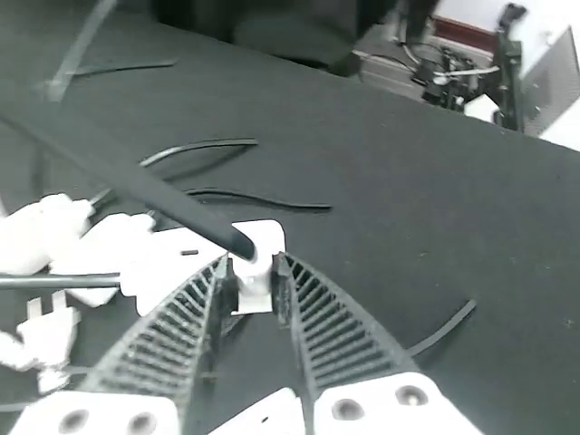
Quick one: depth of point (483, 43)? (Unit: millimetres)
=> 1453 mm
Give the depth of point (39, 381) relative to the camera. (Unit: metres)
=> 0.216 m
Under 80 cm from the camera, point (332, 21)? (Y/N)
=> Y
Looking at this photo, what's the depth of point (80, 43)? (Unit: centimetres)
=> 34.6 cm
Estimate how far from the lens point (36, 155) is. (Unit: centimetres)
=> 28.6 cm
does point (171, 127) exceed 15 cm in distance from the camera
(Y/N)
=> Y
